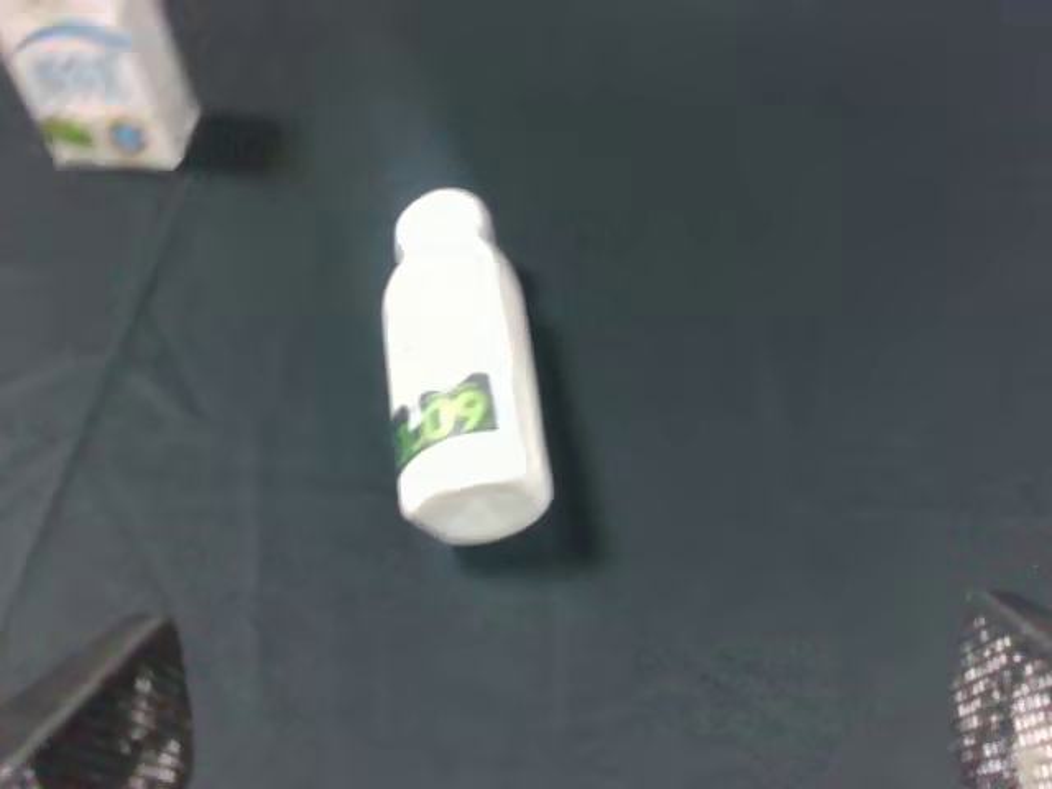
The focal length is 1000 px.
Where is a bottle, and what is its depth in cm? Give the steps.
Pixel: (462, 378)
Edge pixels: (388, 375), (532, 357)
Apparent size = sqrt((532 - 388)^2 + (375 - 357)^2) = 145 px
Physical size: about 5.7 cm
Distance from the camera = focal length * physical size / apparent size = 1000 * 5.7 / 145 = 39.3 cm
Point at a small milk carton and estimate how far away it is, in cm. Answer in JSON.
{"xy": [92, 64], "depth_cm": 46.3}
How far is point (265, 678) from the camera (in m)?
0.353
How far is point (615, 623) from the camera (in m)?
0.358
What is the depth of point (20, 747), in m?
0.087
